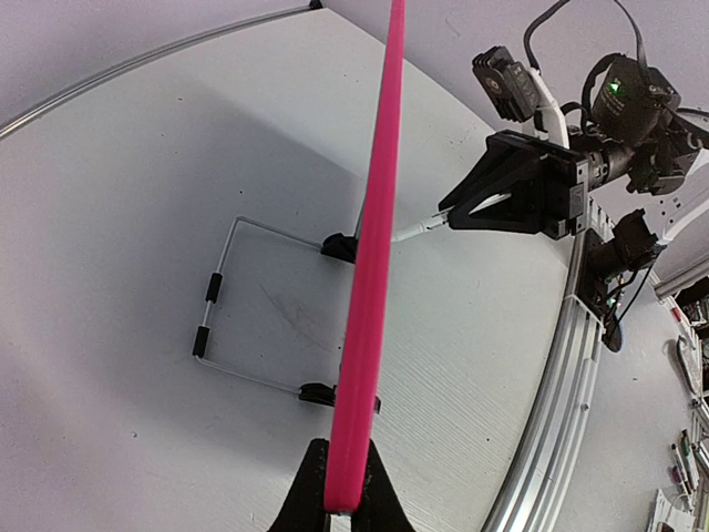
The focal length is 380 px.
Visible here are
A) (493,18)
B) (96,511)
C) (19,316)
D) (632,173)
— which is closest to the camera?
(96,511)

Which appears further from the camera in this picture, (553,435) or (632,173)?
(553,435)

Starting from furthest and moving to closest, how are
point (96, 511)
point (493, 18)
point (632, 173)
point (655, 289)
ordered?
point (655, 289)
point (493, 18)
point (632, 173)
point (96, 511)

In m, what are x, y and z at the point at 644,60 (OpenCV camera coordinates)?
(0.242, -0.161, 0.208)

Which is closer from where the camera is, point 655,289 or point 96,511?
point 96,511

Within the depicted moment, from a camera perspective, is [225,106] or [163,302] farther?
[225,106]

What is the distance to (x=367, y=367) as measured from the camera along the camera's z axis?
6.0 centimetres

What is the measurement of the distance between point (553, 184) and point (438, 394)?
0.240 m

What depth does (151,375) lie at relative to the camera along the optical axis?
28.3 cm

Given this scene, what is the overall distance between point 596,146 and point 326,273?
0.945ft

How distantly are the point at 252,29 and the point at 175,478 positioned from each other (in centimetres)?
67.4

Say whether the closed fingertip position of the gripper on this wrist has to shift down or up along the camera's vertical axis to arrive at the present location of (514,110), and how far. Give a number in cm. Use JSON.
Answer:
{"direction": "up", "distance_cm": 15.8}

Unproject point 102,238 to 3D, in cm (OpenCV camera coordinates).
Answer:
(-23.9, -2.0, 31.9)

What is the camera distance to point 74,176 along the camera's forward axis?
1.098 feet

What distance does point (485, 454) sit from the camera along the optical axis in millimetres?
358

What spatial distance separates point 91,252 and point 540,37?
2.546ft

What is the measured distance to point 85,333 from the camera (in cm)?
27.5

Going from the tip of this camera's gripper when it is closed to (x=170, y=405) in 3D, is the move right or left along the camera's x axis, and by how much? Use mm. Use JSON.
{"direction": "left", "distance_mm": 147}

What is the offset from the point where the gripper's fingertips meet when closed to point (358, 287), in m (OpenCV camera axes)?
(0.002, -0.047, -0.026)

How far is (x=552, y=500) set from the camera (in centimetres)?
34.3

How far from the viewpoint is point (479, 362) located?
412 millimetres

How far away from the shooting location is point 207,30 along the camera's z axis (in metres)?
0.546

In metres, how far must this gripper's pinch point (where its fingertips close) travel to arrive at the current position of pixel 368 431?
0.042

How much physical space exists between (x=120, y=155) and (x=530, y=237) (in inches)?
23.61

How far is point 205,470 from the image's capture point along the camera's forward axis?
26.2 centimetres

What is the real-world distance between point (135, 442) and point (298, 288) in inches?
8.37

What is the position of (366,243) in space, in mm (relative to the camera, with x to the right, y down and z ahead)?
(4, -3, 73)
